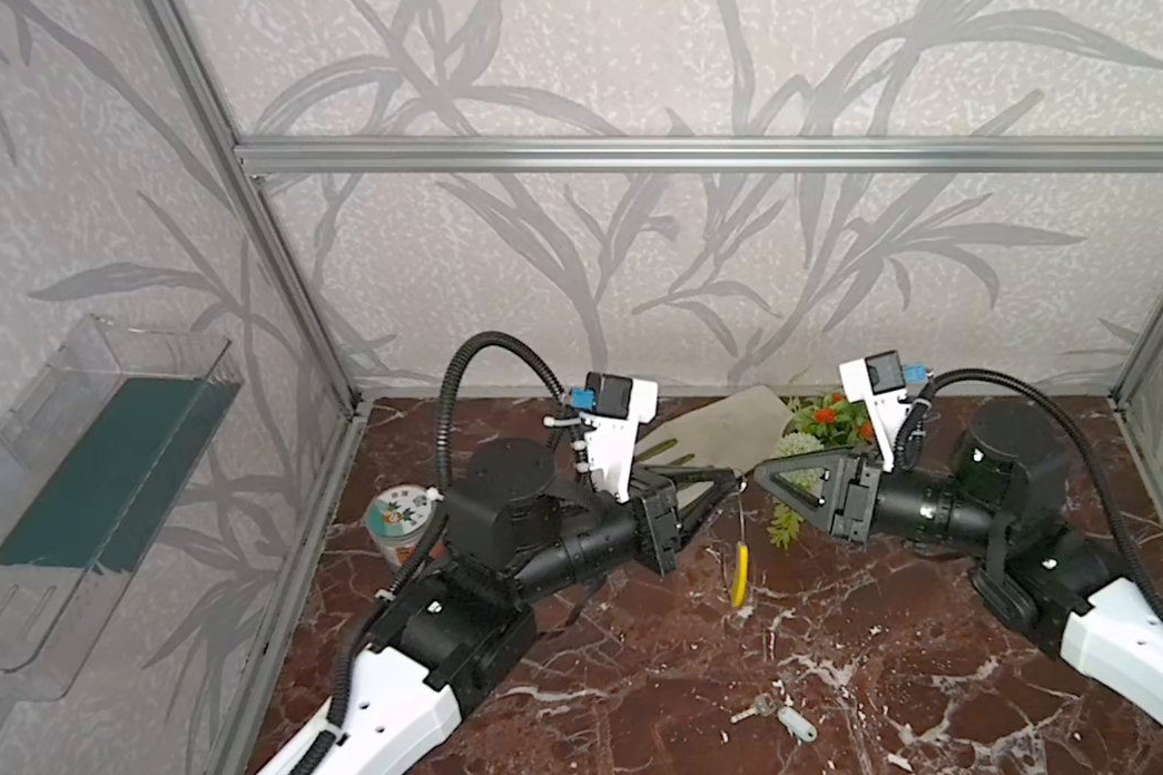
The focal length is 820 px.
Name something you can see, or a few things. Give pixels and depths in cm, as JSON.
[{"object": "beige gardening glove", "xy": [733, 430], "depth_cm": 119.5}, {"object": "white pot with flowers", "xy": [821, 422], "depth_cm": 99.6}]
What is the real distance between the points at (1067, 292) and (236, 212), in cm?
110.1
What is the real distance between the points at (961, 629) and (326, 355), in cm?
94.7
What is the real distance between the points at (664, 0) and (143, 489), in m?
0.684
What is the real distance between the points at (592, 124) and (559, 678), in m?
0.650
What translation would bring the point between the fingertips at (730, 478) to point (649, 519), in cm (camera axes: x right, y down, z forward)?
-6.0, 2.8, -8.7
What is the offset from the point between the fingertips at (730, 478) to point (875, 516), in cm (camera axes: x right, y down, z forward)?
11.2, 2.9, -2.8
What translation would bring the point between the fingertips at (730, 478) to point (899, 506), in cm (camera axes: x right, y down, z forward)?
12.9, 2.1, -3.6
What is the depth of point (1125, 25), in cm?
88.7
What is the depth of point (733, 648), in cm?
97.2
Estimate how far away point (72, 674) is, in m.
0.593
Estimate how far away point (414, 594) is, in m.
0.536
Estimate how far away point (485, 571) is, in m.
0.536
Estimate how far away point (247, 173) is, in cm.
96.6
